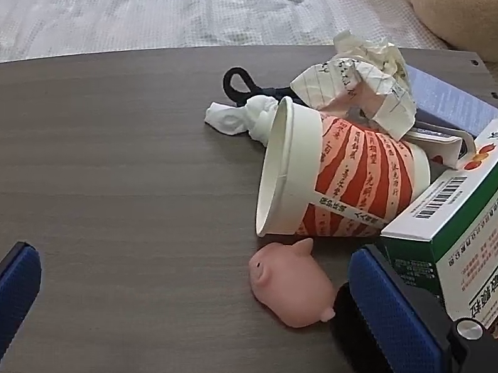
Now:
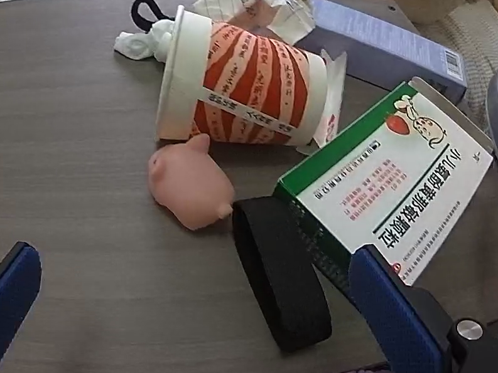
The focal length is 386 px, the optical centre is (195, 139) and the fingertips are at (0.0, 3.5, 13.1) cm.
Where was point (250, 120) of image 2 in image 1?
[357, 220]
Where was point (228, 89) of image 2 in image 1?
[339, 192]
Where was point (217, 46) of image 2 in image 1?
[329, 147]
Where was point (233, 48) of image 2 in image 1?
[345, 149]
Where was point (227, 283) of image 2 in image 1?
out of view
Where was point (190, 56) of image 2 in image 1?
[303, 158]
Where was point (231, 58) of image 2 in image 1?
[343, 160]
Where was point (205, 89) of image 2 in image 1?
[316, 193]
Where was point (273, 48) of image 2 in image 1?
[381, 145]
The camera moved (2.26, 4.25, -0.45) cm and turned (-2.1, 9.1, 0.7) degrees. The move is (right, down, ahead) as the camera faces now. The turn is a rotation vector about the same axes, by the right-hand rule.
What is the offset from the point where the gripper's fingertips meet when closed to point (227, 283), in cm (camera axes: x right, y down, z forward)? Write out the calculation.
Match in image 1: out of view, so can't triangulate
Estimated depth ~ 17.0 cm
Right of the camera ~ 1.5 cm
Down from the camera ~ 6.7 cm
From the fingertips = (right, down, depth) - fingertips = (1.5, 6.7, 17.0) - (0.0, 3.5, 13.1) = (1.5, 3.2, 3.9) cm
Is that point where the fingertips would close? no
